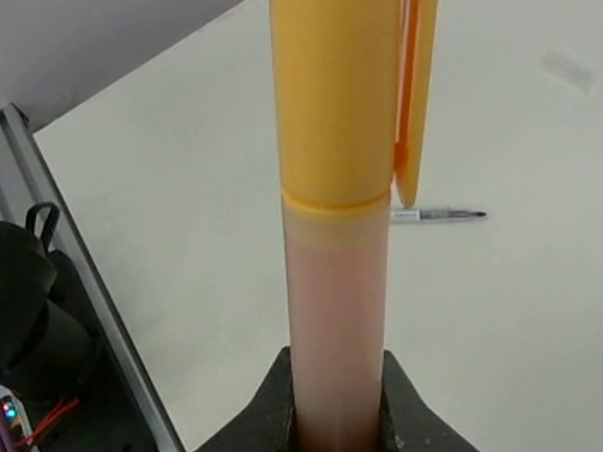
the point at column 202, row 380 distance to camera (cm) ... 45.3
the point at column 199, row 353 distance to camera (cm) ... 46.6
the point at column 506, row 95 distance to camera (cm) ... 50.8
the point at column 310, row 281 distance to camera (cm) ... 8.9
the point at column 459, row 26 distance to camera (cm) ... 56.1
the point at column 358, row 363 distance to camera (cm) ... 9.8
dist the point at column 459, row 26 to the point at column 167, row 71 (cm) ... 27.0
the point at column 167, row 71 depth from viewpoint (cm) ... 64.2
